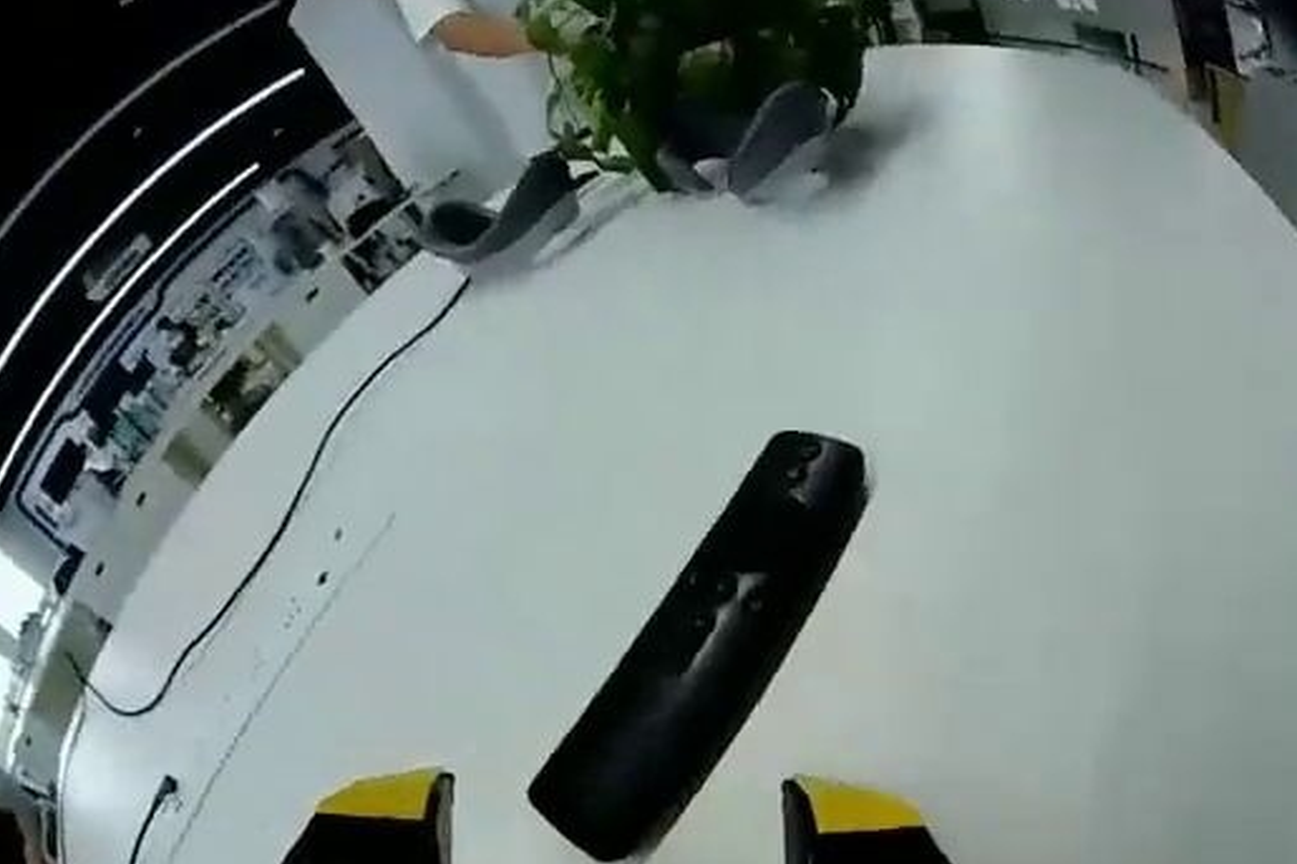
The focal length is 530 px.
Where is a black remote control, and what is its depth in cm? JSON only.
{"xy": [713, 636], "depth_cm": 14.8}
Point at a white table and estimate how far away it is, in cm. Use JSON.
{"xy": [1051, 371], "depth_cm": 15.8}
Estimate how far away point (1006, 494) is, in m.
0.143
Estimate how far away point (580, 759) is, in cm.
14.0
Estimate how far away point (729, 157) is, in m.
0.348
